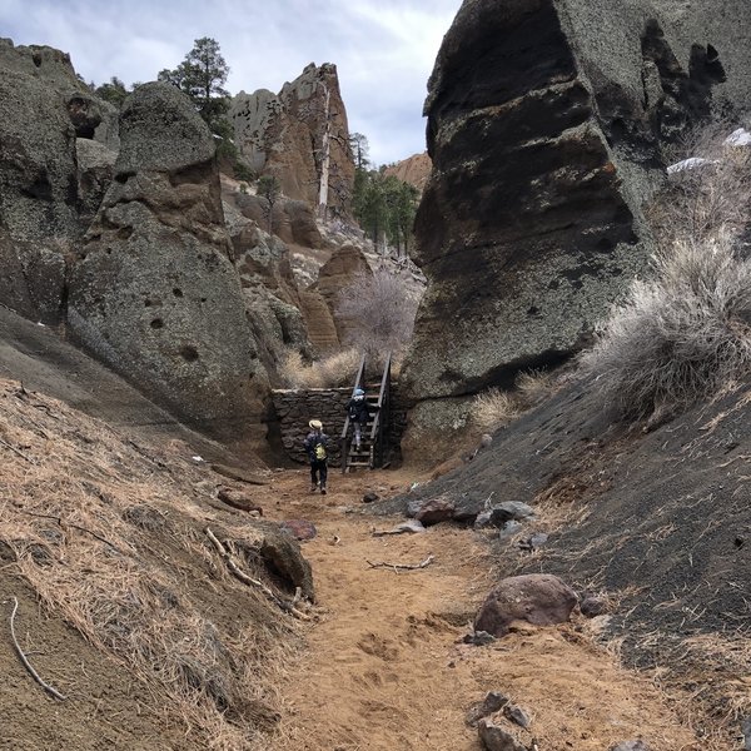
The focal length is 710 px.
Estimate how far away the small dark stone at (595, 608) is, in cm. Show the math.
Edges: (579, 606), (607, 606)
Physical size ≈ 15.9 cm
Apparent size = 607 - 579 = 28 px
Distance from the camera = focal length × physical size / apparent size = 710 × 15.9 / 28 = 403.2 cm
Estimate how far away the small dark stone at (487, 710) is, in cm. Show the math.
Edges: (468, 725), (502, 693)
Physical size ≈ 20.2 cm
Apparent size = √((502 - 468)² + (725 - 693)²) = 47 px
Distance from the camera = focal length × physical size / apparent size = 710 × 20.2 / 47 = 305.1 cm
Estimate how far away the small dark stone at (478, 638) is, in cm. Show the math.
Edges: (462, 638), (495, 638)
Physical size ≈ 18.5 cm
Apparent size = 495 - 462 = 33 px
Distance from the camera = focal length × physical size / apparent size = 710 × 18.5 / 33 = 398.0 cm
